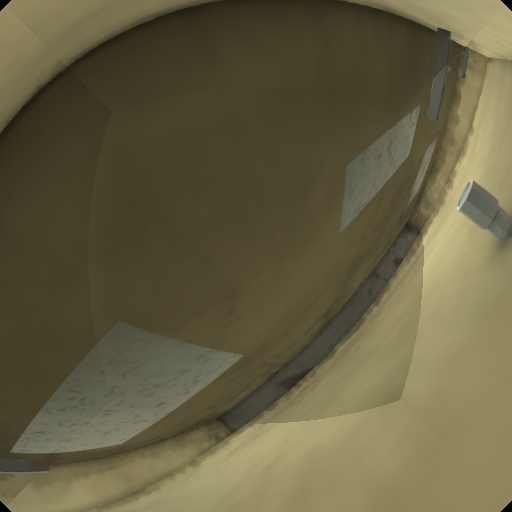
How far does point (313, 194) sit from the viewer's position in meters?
0.310

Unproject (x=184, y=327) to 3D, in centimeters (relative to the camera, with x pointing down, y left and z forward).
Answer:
(10.7, 10.7, 29.6)

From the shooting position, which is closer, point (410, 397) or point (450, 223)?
point (410, 397)

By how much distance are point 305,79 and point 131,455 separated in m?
1.573

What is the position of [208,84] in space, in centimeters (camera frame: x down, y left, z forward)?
(-12.6, 3.5, 11.8)

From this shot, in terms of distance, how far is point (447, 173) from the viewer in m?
1.399

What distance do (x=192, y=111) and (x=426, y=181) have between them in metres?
2.556

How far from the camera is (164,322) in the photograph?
0.257 meters

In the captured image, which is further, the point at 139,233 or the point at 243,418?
the point at 243,418

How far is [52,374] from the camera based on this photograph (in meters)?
0.153

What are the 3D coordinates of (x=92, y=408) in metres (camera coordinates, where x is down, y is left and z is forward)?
(0.295, 0.317, 0.250)

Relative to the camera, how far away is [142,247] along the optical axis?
0.172 meters

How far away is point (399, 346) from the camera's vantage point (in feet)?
0.678

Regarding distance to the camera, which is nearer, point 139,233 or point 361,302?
point 139,233

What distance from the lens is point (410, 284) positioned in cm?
47.1

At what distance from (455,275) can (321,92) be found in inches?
10.32

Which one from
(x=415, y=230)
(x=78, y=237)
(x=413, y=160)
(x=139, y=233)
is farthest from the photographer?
(x=415, y=230)

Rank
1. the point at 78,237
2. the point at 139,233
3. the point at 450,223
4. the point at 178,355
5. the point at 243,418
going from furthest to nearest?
the point at 243,418 > the point at 450,223 > the point at 178,355 > the point at 139,233 > the point at 78,237

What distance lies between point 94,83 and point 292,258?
385mm

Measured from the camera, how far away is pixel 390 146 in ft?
1.370

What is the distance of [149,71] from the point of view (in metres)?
0.087

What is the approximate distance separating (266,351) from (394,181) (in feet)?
2.715

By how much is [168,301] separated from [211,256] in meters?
0.076
